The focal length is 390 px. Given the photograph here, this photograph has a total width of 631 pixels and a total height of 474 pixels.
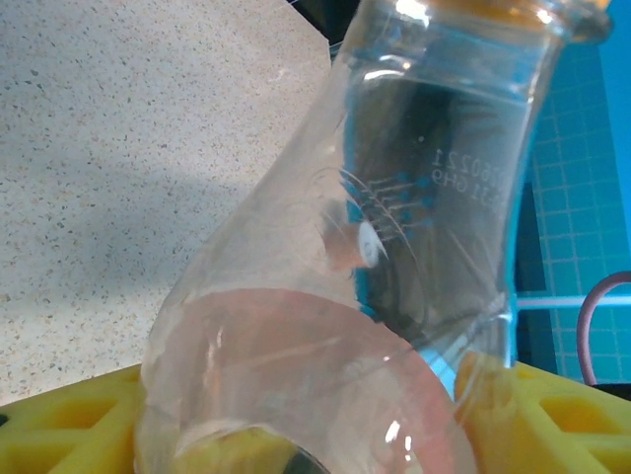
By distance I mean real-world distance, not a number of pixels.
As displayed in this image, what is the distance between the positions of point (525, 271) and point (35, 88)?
25.91 inches

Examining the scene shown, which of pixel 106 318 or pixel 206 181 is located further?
pixel 206 181

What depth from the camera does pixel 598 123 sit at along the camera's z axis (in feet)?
1.87

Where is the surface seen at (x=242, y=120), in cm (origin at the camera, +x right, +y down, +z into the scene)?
(-8.7, -13.7, 45.6)

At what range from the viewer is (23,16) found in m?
0.26

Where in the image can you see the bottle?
(394,247)

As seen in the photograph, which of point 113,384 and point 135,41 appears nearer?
point 113,384

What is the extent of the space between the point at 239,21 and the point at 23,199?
0.35 m

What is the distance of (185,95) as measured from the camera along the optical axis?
0.38 meters

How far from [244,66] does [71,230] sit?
0.985ft

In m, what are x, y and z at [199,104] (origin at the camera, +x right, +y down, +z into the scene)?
(-0.120, -0.137, 0.397)

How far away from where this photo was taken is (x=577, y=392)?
70 mm

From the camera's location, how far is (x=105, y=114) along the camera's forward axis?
0.30 metres

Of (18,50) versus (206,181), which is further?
(206,181)

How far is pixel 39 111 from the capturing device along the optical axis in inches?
10.27

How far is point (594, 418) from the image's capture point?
64 millimetres

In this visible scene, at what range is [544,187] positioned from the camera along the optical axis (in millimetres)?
604

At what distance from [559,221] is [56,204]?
0.65 m
